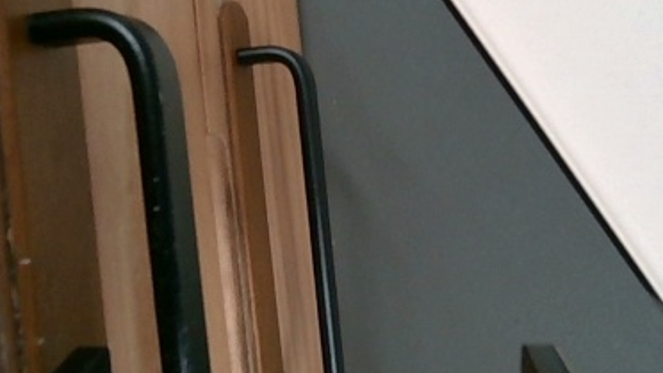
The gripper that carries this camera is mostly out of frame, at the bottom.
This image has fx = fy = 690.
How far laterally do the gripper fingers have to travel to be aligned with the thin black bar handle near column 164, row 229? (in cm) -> 3.4 cm to the left
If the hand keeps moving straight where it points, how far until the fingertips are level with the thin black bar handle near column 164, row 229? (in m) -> approx. 0.005 m
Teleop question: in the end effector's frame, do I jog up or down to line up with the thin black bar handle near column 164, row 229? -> up
